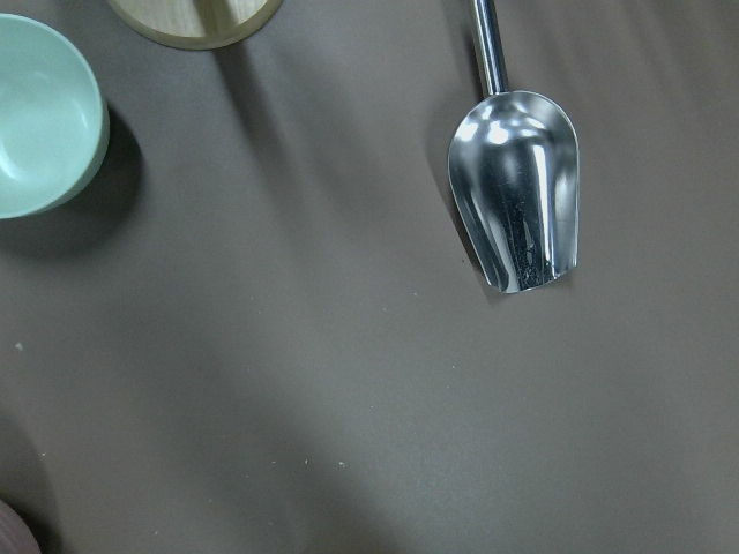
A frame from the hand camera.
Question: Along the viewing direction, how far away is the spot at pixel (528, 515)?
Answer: about 41.6 centimeters

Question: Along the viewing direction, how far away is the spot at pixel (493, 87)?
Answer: about 37.4 centimeters

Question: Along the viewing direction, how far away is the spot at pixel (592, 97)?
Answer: about 42.3 centimeters

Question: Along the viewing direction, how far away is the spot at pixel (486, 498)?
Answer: about 41.4 centimeters

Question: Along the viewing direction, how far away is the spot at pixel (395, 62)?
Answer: about 41.5 centimeters

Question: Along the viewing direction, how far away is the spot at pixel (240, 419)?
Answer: about 40.4 centimeters

